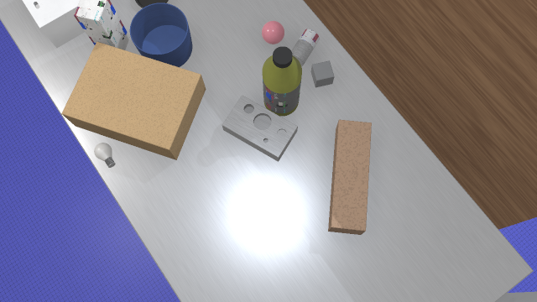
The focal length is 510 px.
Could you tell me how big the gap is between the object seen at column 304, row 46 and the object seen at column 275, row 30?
2.6cm
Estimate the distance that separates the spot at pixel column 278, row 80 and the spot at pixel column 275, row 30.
17.1cm
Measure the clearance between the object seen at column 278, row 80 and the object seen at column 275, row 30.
7.4cm
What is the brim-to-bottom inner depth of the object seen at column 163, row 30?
6.8cm
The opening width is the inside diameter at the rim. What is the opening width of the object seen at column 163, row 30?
10.0cm
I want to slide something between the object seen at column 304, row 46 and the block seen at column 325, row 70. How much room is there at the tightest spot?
1.6cm
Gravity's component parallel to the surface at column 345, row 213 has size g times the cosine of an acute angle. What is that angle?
90°
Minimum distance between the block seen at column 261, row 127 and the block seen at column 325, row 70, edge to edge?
9.0cm
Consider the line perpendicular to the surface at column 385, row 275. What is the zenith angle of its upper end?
0°
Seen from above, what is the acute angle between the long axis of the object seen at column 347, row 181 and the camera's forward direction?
9°
